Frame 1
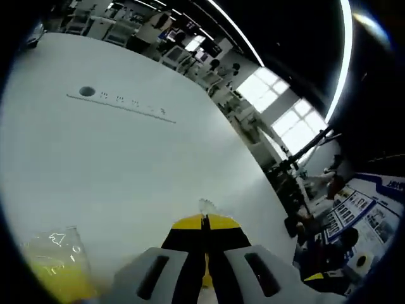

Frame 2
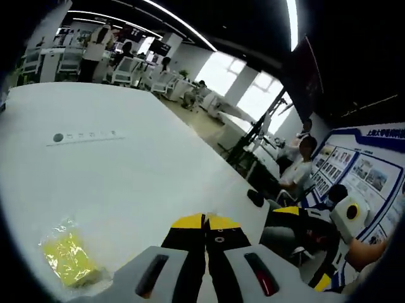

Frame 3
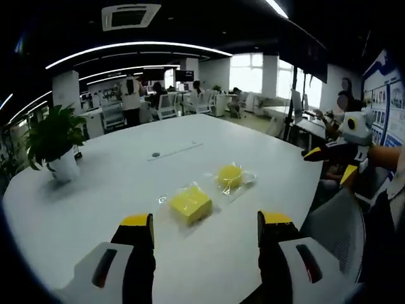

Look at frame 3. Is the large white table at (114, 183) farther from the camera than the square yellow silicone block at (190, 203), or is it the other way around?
large white table
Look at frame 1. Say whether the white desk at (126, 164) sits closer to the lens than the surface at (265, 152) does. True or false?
True.
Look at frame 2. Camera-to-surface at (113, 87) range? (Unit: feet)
2.2
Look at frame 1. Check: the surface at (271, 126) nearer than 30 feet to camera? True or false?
True.
